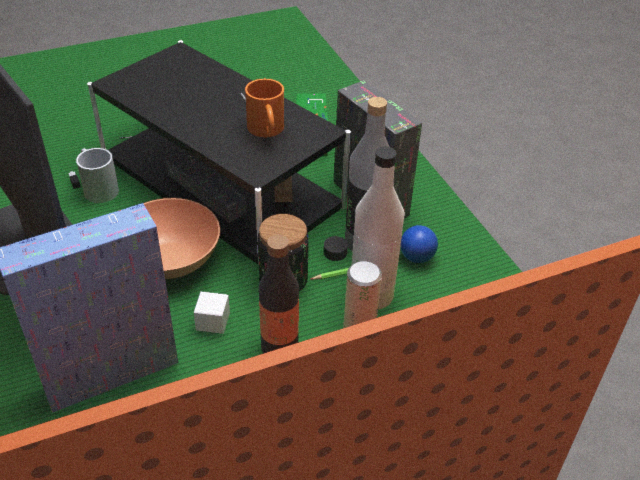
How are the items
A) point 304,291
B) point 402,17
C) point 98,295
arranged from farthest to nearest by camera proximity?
1. point 402,17
2. point 304,291
3. point 98,295

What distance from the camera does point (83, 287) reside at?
1.029 m

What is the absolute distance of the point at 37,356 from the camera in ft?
3.497

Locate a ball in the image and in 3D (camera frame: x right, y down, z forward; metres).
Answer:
(419, 244), at (0.173, 0.008, 1.354)

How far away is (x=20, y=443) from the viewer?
80.7cm

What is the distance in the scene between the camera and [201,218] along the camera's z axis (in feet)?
4.625

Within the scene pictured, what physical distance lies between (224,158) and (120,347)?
370 millimetres

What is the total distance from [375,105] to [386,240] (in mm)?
213

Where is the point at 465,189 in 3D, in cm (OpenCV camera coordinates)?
(48.7, -16.9, 261.2)

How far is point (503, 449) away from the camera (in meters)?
1.297

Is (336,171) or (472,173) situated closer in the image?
(336,171)

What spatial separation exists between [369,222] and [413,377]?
26.7cm

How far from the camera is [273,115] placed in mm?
1340

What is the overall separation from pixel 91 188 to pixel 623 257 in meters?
0.949

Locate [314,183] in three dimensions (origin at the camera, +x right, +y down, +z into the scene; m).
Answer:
(-0.011, -0.111, 1.530)

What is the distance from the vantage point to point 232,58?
1899 mm

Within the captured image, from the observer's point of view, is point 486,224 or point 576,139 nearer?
point 486,224

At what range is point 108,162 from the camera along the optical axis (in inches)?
57.39
